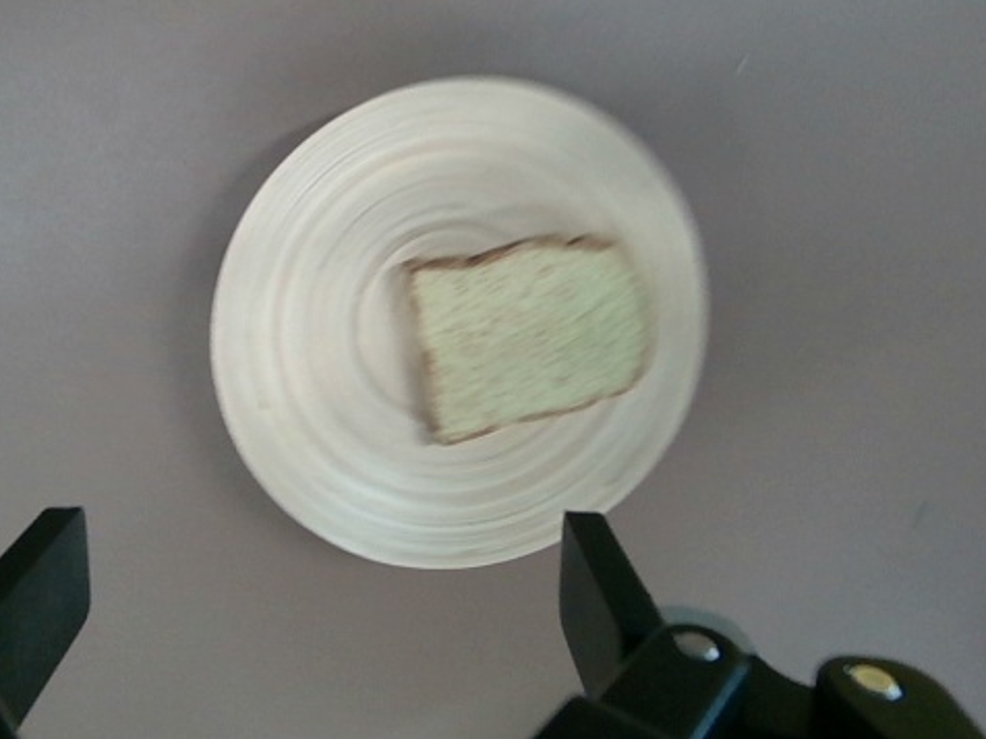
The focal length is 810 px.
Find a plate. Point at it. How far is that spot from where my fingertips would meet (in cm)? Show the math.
Where the fingertips would meet: pixel (324, 558), depth ≈ 16.4 cm
Plate: pixel (462, 164), depth ≈ 48.5 cm
Ahead = object depth - fingertip depth = 48.5 - 16.4 = 32.1 cm
Right of the fingertips ≈ 6.3 cm
Down from the fingertips ≈ -11.7 cm
Distance = √(ahead² + right² + down²) = √(32.1² + 6.3² + (-11.7)²) = 34.7 cm
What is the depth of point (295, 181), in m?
0.459
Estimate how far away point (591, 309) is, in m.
0.496
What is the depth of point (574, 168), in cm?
49.9
